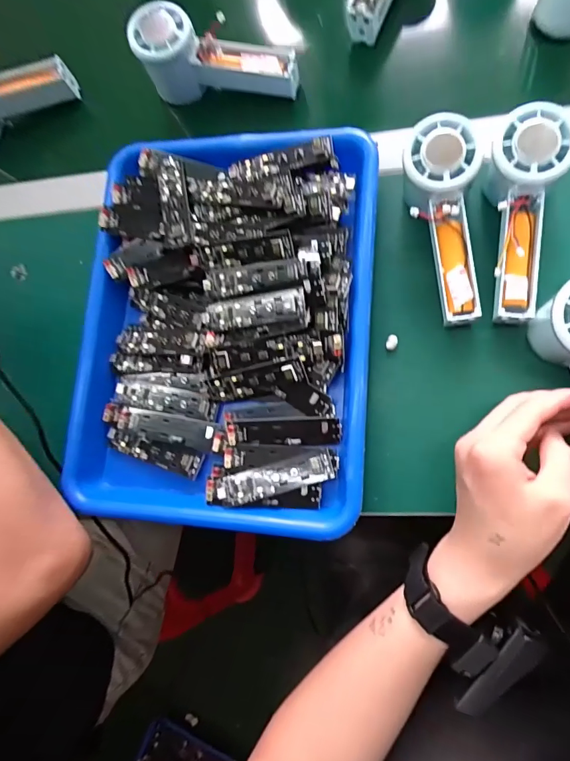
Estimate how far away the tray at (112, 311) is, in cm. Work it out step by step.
Edges: (218, 135), (218, 530)
Actual size ~ 33.9 cm
Size in pixels = 530 - 135 = 395 px
Focal length ~ 420 px
Distance from the camera = focal length * actual size / size in pixels = 420 * 33.9 / 395 = 36.0 cm
